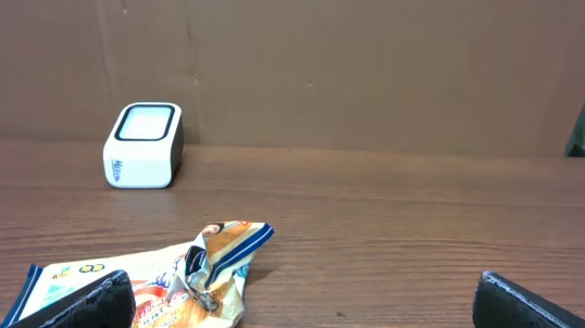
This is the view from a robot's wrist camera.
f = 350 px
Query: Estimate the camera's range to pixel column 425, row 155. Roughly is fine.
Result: 62 cm
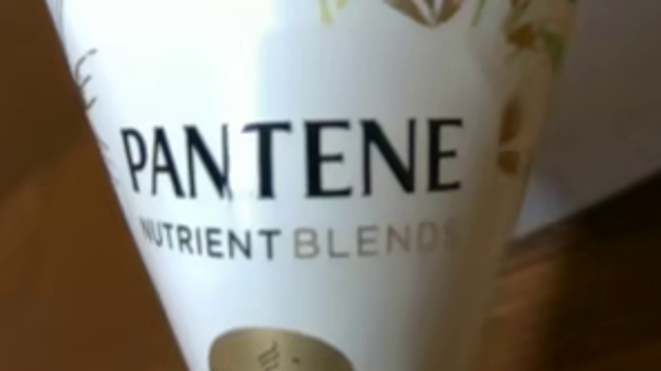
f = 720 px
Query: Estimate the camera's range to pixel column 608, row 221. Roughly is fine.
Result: 18 cm
